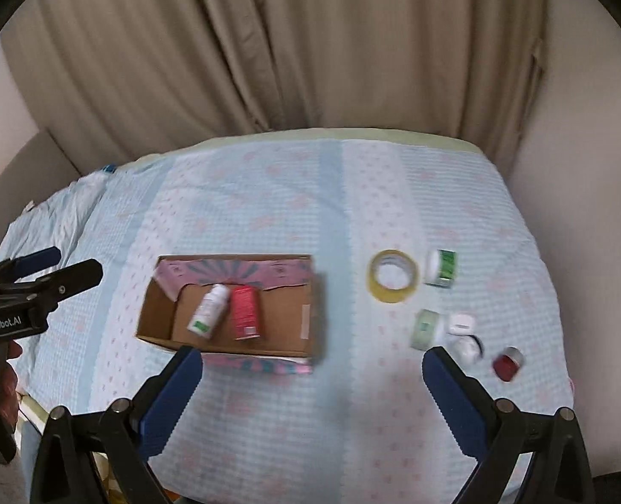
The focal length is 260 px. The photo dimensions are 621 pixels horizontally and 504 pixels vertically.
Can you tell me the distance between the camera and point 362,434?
1.162 ft

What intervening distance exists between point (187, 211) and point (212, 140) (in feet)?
1.298

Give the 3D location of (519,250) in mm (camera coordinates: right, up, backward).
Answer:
(537, 16, -516)

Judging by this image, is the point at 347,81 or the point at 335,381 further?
the point at 347,81

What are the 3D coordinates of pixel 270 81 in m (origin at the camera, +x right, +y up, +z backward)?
(-0.142, 0.625, -0.796)

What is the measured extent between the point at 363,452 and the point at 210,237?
58.5 cm

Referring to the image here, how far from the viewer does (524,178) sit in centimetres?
71.1

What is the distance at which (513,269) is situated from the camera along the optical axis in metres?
0.489

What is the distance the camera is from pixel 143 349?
47.3 cm

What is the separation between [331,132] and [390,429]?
34.35 inches

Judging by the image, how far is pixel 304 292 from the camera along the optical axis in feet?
1.695

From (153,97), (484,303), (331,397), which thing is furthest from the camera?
(153,97)

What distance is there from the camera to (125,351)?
47.0cm

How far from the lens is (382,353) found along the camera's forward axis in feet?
1.431

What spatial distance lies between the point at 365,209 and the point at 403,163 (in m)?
0.230

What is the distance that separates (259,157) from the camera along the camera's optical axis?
0.795 m

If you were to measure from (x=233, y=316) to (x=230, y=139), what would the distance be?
0.724 metres

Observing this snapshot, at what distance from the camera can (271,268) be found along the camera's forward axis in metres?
0.479

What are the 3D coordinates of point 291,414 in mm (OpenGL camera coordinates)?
(-33, -280, -387)

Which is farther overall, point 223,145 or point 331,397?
point 223,145

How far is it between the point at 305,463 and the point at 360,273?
385mm

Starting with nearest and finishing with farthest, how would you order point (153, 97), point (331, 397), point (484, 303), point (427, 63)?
point (331, 397) → point (484, 303) → point (427, 63) → point (153, 97)

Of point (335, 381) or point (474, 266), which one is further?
point (474, 266)
